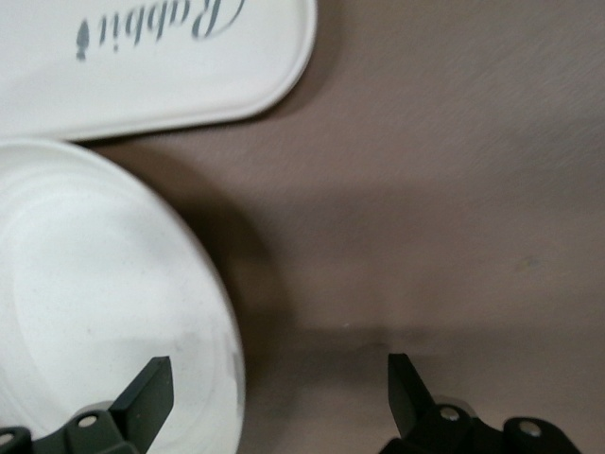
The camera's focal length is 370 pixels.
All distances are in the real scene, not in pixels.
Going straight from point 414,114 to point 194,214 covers 10 cm.
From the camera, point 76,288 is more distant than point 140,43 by 3 cm.
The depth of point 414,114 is 13 cm.
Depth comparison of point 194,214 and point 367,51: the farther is point 194,214.
